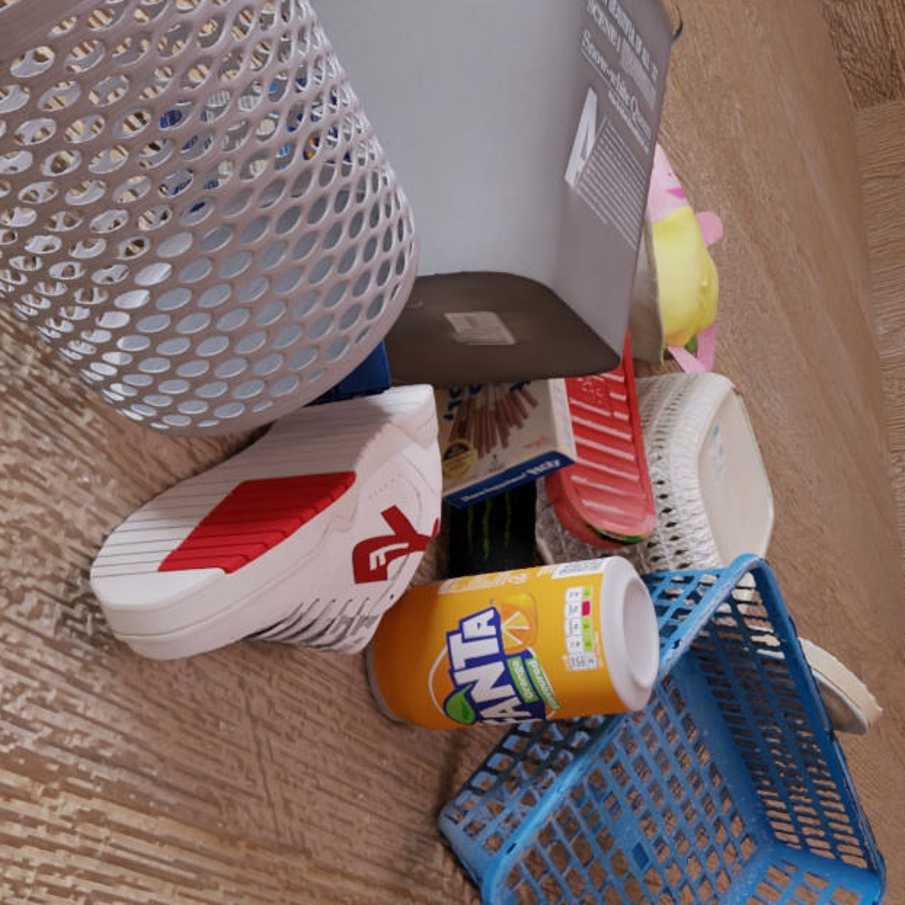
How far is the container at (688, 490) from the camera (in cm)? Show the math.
Opposite edges: (639, 378), (765, 630)
True size ≈ 20.3 cm
Size in pixels = √((765 - 639)² + (630 - 378)²) = 282 px
Focal length ≈ 1340 px
Distance from the camera = focal length × true size / size in pixels = 1340 × 20.3 / 282 = 96.5 cm
